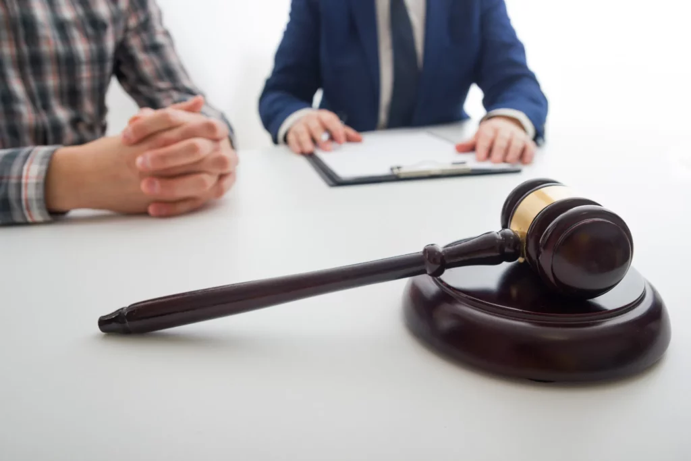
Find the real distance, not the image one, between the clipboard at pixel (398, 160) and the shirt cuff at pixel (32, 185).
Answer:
about 408 mm
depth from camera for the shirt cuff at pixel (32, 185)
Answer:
about 733 mm
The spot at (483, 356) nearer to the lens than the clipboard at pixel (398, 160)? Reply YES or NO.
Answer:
YES
